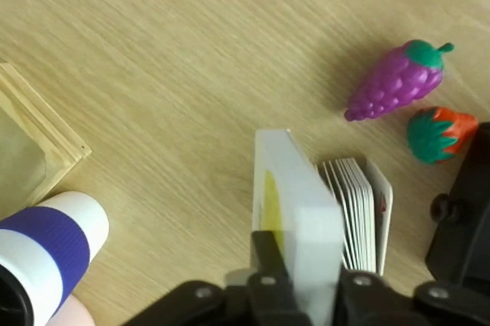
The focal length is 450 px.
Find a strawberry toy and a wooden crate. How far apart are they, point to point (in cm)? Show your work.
Strawberry toy: at (442, 135), depth: about 33.6 cm
Wooden crate: at (33, 109), depth: about 39.0 cm
Gap in the image plane: about 32.5 cm
Depth gap = 39.0 - 33.6 = 5.4 cm
Distance = sqrt(gap in the image plane^2 + depth gap^2) = sqrt(32.5^2 + 5.4^2) = 32.9 cm
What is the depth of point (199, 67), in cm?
38.8
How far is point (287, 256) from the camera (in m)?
0.14
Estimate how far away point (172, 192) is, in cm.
43.0
